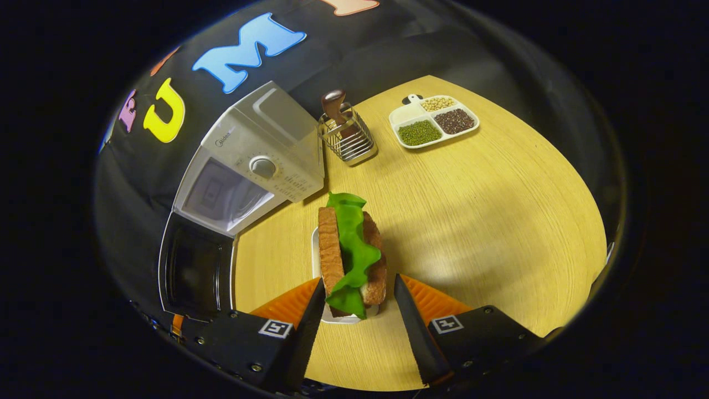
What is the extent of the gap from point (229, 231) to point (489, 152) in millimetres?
687

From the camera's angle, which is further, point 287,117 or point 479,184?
point 287,117

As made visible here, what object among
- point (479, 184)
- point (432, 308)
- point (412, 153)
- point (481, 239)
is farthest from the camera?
point (412, 153)

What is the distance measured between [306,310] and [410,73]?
0.663 metres

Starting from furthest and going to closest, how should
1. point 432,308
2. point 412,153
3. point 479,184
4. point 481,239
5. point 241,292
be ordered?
point 241,292 > point 412,153 > point 479,184 > point 481,239 > point 432,308

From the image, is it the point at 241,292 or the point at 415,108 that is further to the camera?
the point at 241,292

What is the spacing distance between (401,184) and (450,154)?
0.322 ft

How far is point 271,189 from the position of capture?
309mm

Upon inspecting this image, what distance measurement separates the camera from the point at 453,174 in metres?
0.225

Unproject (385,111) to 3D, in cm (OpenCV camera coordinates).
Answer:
(7.3, -26.0, 38.3)

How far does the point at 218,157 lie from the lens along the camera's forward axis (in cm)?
21.6

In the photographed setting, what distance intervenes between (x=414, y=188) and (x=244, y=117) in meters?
0.280

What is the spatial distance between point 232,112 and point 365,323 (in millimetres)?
373

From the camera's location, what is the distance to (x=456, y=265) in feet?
0.558

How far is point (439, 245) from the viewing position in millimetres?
194

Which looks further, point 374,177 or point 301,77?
point 301,77

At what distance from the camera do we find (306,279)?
0.901 ft

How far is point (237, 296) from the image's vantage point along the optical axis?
14.35 inches

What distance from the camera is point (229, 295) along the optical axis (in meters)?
0.354

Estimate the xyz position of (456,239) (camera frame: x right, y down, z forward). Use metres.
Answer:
(0.121, 0.050, 0.185)

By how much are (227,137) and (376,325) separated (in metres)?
0.358

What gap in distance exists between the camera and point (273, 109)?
0.889 ft

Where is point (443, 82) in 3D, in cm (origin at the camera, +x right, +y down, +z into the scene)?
(24.4, -38.1, 33.4)
